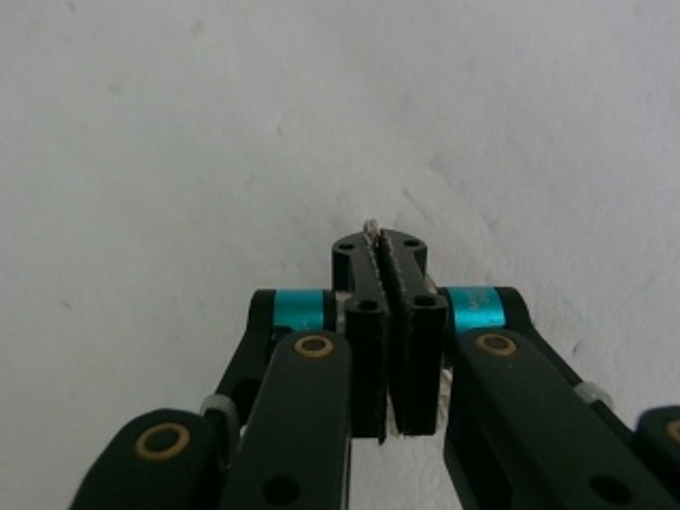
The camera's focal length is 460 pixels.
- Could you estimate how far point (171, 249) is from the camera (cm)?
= 14.6
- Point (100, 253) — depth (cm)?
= 14.8
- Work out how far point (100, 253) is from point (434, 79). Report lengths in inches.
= 4.7
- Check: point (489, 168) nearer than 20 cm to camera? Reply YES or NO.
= YES.
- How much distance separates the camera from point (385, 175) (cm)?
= 14.1
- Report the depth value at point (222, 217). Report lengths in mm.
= 145
